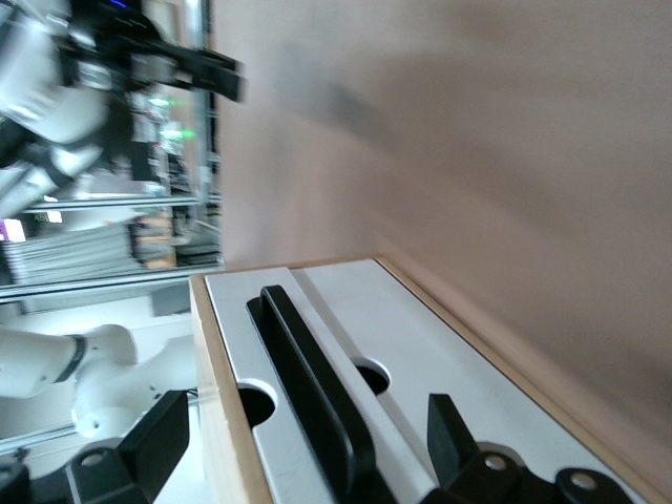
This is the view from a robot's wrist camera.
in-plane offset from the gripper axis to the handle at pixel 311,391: Left by 5 mm; down by 30 mm
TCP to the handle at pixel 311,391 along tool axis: 72 mm
